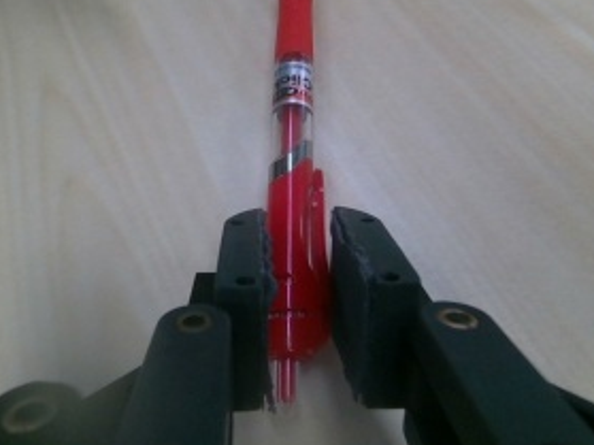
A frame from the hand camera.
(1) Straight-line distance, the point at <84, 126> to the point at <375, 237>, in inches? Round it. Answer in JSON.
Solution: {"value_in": 4}
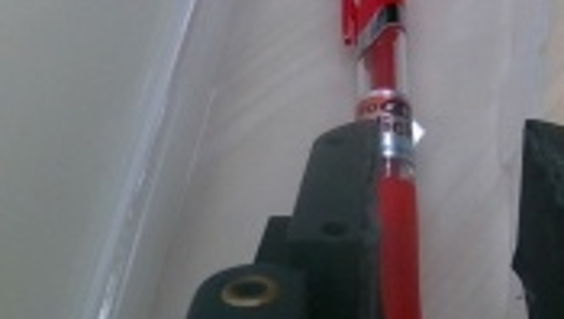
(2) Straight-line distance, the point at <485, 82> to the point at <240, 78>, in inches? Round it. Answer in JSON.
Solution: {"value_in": 2}
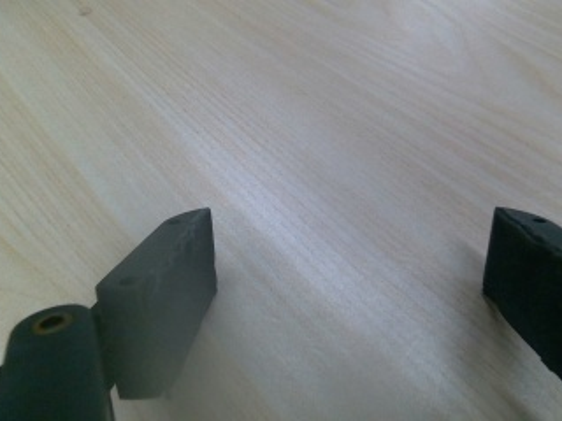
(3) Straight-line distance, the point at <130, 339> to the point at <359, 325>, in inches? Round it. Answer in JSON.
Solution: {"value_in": 2}
